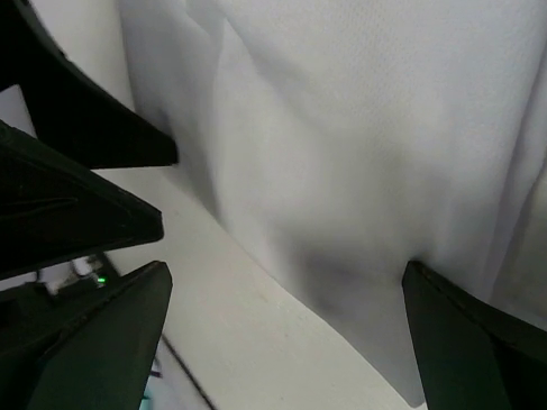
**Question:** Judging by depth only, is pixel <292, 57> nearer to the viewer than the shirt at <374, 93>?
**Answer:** no

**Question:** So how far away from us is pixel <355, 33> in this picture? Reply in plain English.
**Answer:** Somewhere near 13.6cm.

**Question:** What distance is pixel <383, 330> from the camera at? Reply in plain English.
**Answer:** Depth: 17.2cm.

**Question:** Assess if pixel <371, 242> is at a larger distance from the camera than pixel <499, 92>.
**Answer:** yes

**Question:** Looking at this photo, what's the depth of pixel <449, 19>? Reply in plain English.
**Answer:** About 11.0cm from the camera.

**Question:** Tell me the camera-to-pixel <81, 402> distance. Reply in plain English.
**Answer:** Maybe 9.2cm.

